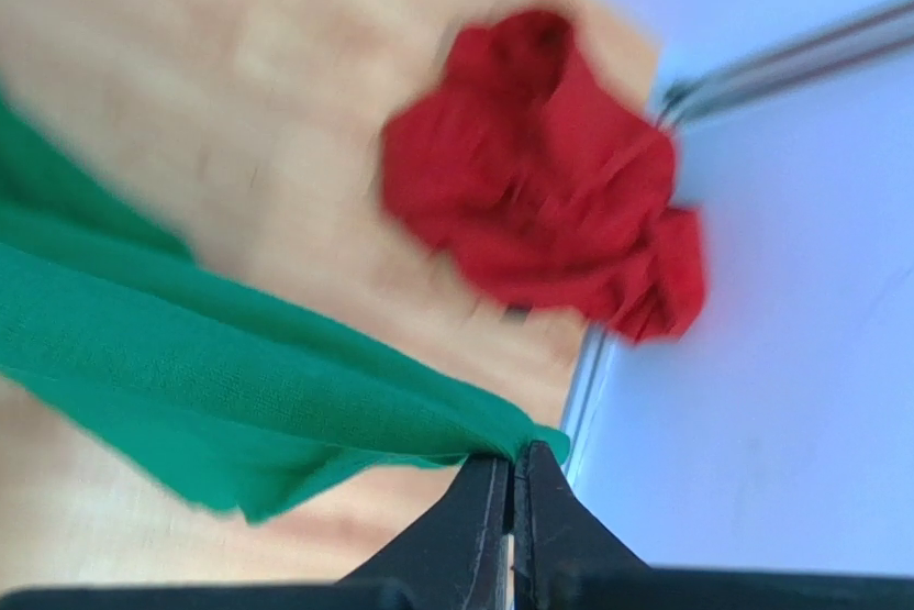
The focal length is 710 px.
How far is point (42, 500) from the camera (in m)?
0.374
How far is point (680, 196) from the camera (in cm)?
63.2
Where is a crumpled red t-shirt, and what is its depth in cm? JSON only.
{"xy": [557, 170], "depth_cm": 46.9}
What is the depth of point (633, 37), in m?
0.589
